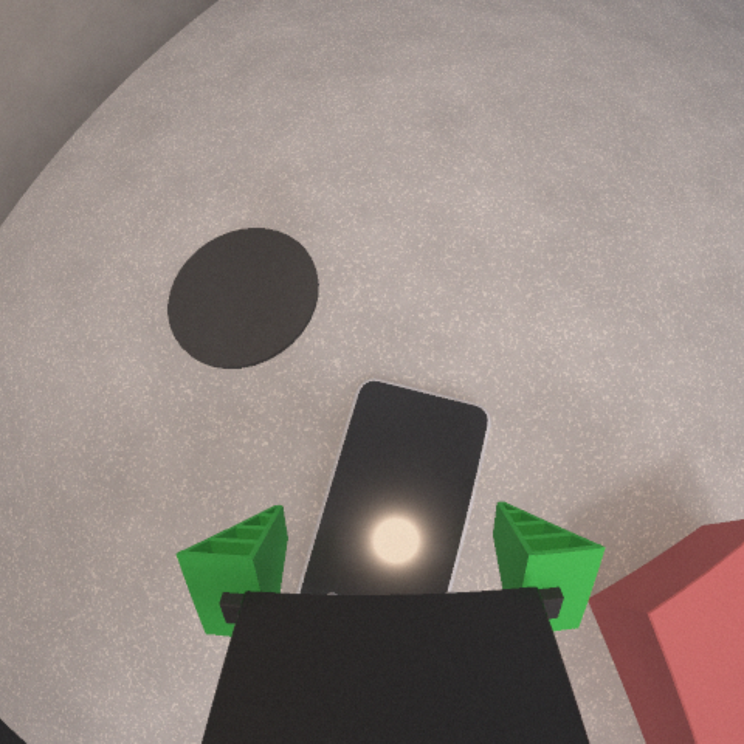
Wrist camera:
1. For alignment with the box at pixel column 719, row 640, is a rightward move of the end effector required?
Yep.
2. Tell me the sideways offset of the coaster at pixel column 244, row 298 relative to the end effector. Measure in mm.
Something like 91 millimeters left.
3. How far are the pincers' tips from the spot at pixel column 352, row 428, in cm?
The fingertips are 9.1 centimeters from the spot at pixel column 352, row 428.
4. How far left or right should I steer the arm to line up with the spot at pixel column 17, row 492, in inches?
Roughly 10.0 inches left.
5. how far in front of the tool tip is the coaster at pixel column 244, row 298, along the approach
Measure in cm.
Roughly 14.9 centimeters ahead of the tips.
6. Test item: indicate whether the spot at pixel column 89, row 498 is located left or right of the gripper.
The spot at pixel column 89, row 498? left.
